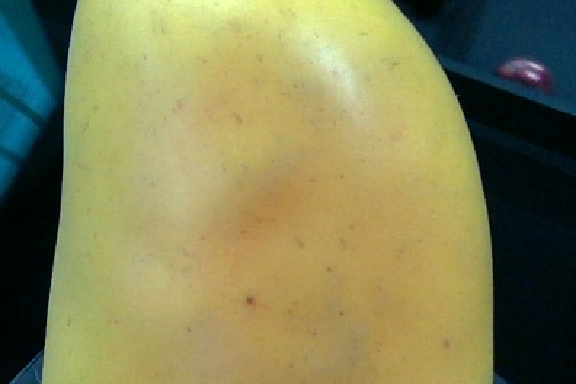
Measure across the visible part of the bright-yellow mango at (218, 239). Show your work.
Physical span ≈ 5.4 cm
Opposite edges: (57, 239), (489, 239)
Span in pixels = 489 − 57 = 432 px
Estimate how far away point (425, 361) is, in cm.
6.4
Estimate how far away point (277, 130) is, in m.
0.063
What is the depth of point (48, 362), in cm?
7.6
